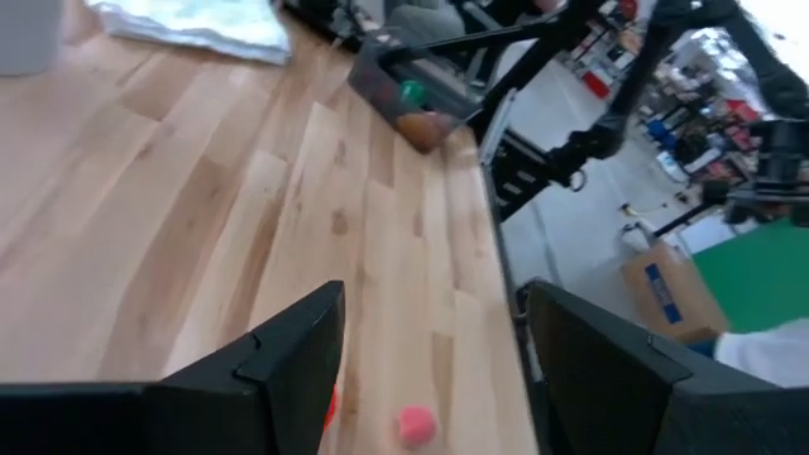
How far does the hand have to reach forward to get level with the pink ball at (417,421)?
180 mm.
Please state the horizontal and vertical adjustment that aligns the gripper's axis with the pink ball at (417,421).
Left by 1 mm, down by 221 mm.
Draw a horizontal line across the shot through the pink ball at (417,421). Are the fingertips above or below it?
Above.
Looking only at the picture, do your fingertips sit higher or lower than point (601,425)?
Higher.
